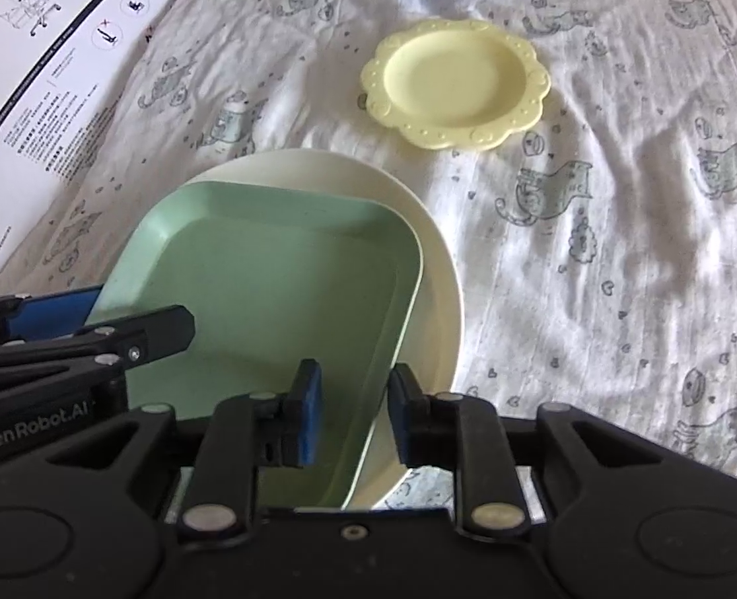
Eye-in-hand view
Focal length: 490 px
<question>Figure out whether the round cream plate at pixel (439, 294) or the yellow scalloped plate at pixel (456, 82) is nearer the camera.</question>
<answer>the round cream plate</answer>
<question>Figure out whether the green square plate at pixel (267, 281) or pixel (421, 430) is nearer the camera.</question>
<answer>pixel (421, 430)</answer>
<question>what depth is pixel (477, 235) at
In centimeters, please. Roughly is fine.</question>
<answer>21 cm</answer>
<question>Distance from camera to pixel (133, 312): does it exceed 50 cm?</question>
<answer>no</answer>
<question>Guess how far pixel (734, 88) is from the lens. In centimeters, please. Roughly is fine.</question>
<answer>20 cm</answer>
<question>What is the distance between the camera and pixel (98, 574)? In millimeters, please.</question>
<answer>43 mm</answer>
